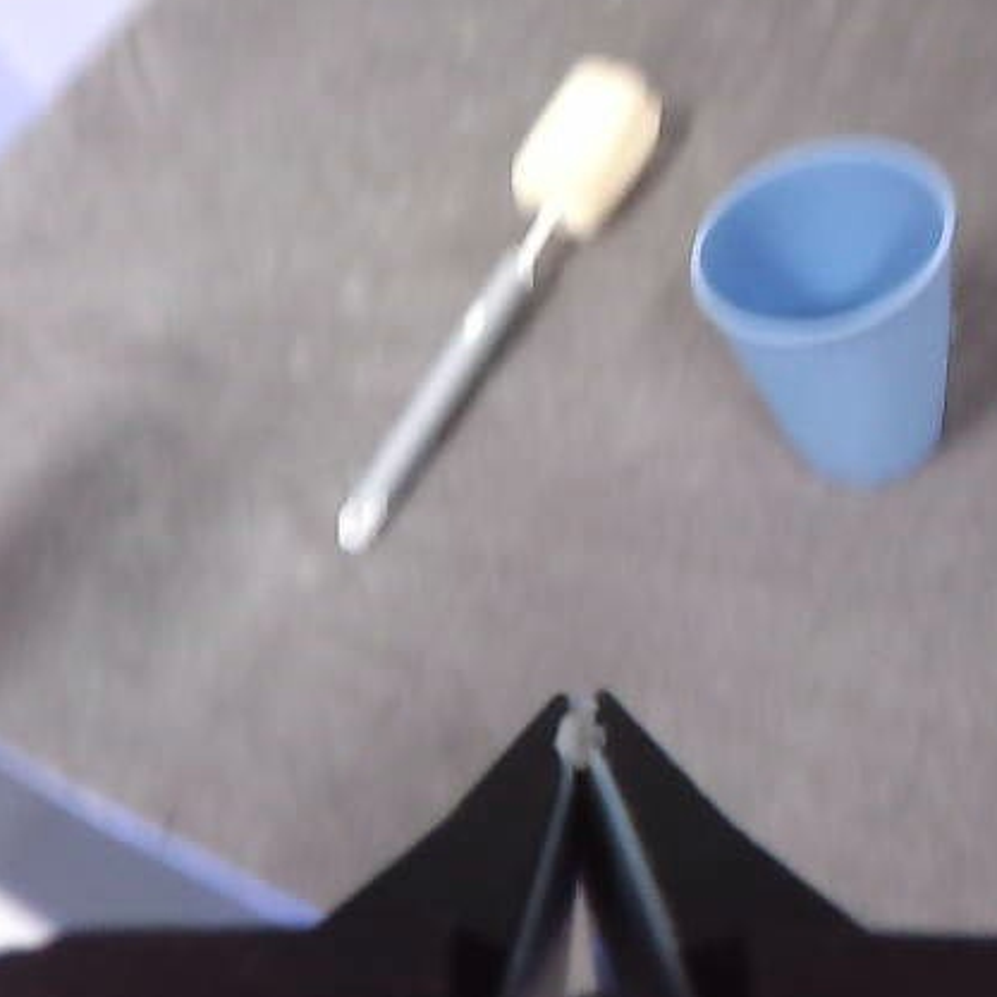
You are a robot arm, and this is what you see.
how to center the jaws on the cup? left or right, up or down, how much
8.7cm right and 1.1cm up.
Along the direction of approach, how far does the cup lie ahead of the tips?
28.2cm more.
